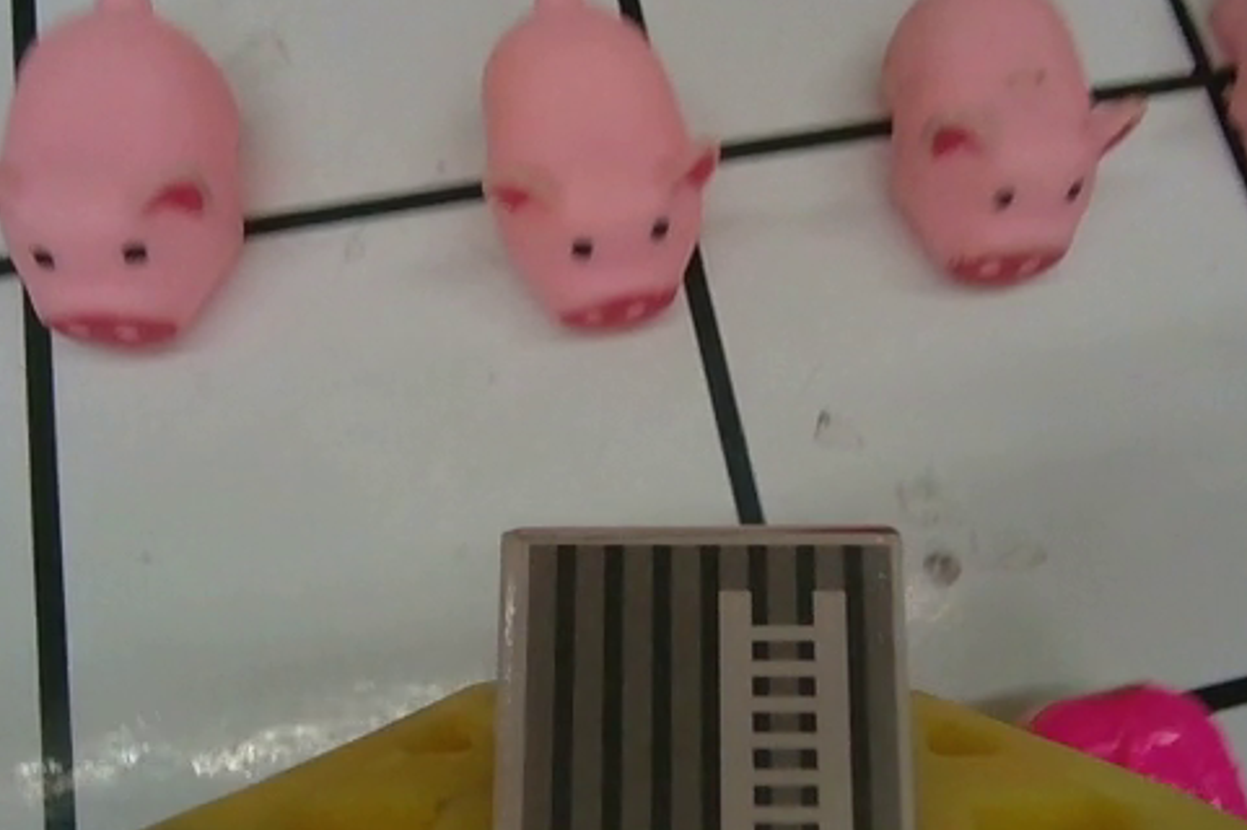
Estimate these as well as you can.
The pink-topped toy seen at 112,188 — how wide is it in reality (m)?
Probably around 0.037m.

